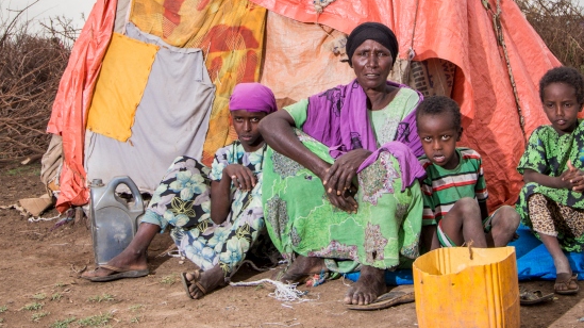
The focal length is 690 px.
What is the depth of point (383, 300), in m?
2.762
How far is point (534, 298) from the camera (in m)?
2.682
